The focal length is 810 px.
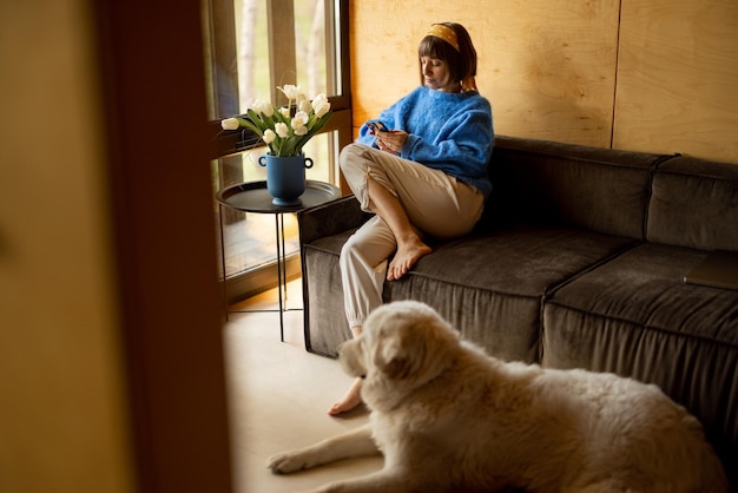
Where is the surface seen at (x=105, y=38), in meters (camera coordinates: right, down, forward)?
(-0.21, -0.17, 0.65)

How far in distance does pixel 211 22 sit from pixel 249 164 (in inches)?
25.7

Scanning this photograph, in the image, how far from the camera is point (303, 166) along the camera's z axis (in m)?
3.25

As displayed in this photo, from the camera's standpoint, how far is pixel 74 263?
76 cm

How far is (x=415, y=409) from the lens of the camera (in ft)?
7.09

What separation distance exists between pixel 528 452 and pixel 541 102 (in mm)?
1811

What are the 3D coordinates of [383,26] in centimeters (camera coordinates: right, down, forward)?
(7, -106, 388)

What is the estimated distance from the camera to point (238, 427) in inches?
104

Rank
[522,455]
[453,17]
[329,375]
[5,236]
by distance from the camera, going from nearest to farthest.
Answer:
[5,236]
[522,455]
[329,375]
[453,17]

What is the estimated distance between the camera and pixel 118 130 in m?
0.68

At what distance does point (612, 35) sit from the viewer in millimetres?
3230

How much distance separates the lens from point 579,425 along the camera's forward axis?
210cm

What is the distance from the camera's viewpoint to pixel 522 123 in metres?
3.54

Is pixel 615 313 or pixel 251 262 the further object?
pixel 251 262

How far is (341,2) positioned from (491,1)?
80 cm

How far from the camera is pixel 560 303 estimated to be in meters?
2.53

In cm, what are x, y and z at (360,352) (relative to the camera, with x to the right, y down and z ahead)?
(-2, 29, 222)

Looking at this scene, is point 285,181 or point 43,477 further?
point 285,181

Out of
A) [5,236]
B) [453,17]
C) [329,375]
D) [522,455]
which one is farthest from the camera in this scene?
[453,17]

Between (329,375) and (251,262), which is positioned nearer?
(329,375)

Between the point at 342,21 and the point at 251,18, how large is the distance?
577 millimetres

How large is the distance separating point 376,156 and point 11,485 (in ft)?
7.22

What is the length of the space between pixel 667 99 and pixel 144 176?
2.85 m
